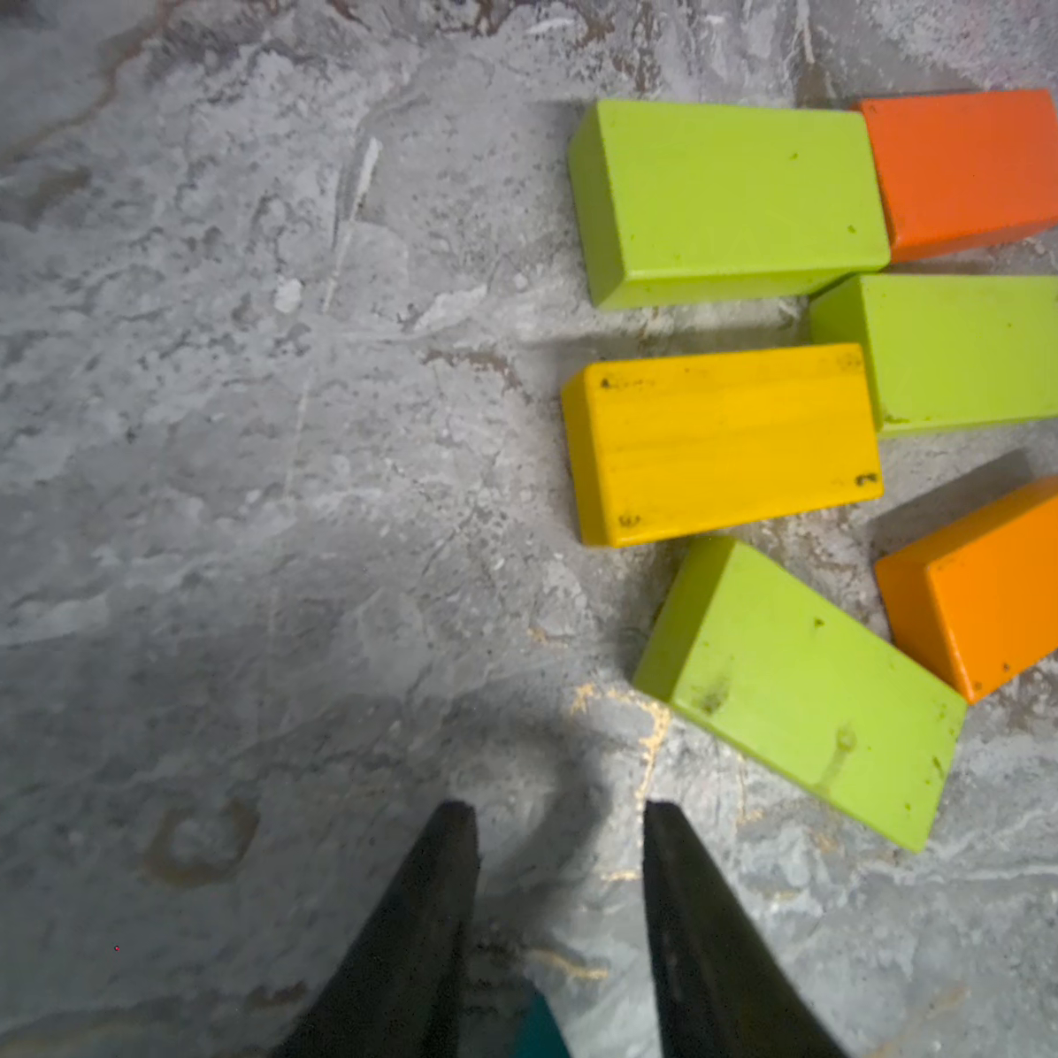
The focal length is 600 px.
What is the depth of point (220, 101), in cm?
9.2
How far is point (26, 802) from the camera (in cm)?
7.9
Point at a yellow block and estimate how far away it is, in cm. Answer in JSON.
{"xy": [716, 440], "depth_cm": 10.0}
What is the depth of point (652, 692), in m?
0.098
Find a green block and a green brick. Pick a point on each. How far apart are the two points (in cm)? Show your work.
Green block: at (763, 665), depth ≈ 9.9 cm
Green brick: at (970, 341), depth ≈ 11.9 cm
Difference across the image ≈ 7.4 cm
Depth difference = 11.9 - 9.9 = 2.0 cm
Total distance = √(difference across the image² + depth difference²) = √(7.4² + 2.0²) = 7.7 cm
